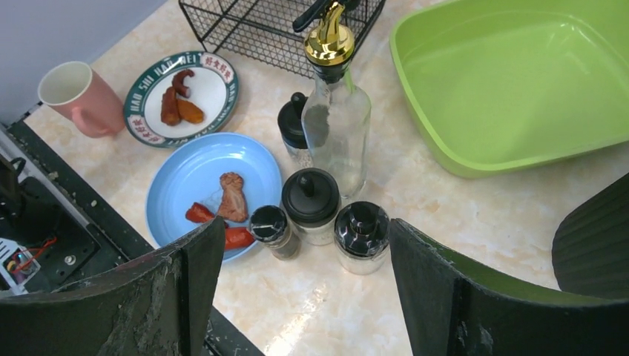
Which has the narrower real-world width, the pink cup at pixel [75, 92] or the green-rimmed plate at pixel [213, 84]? the pink cup
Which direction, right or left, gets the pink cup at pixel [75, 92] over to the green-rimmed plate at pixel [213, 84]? right
